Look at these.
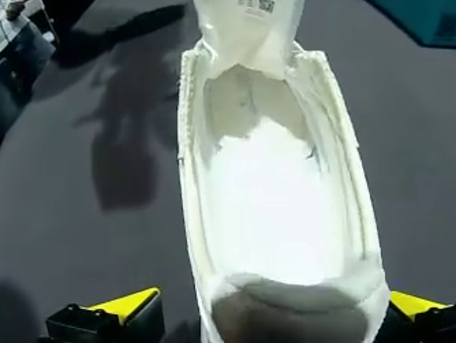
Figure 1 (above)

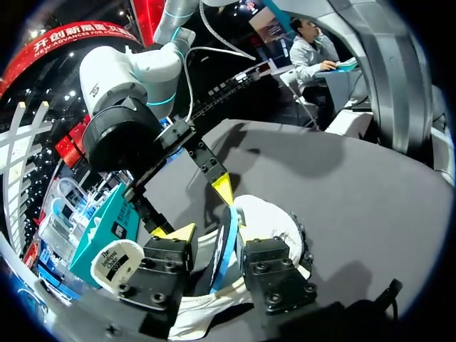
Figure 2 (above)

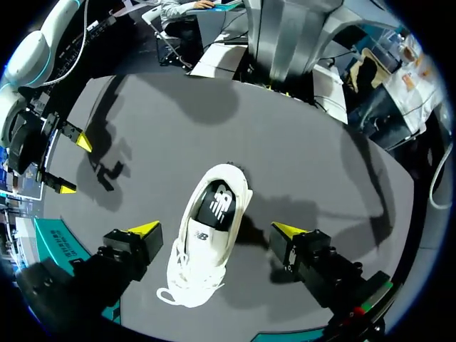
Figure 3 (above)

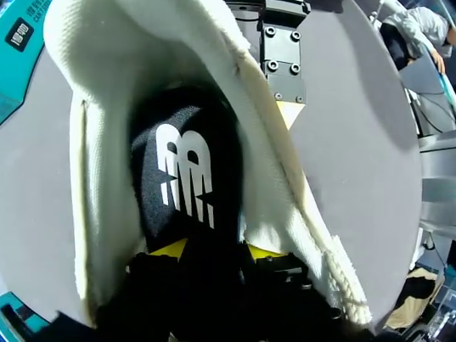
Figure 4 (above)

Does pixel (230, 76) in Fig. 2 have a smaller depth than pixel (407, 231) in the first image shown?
no

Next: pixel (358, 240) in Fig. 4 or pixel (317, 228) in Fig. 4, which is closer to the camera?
pixel (317, 228) in Fig. 4

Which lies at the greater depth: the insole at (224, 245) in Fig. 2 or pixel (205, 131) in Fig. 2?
pixel (205, 131) in Fig. 2

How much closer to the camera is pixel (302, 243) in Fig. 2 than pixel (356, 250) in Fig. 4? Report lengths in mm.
27

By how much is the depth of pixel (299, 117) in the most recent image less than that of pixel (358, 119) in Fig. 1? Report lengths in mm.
105

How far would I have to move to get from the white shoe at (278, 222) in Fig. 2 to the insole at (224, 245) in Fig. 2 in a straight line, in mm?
46

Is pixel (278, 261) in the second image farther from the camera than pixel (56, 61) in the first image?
no

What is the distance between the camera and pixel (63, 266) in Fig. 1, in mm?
197

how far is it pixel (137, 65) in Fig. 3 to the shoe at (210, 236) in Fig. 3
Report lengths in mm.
2204

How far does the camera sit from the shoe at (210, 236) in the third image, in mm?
201

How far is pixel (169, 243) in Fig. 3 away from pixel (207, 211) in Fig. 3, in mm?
123

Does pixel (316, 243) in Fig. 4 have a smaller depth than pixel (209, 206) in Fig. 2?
yes

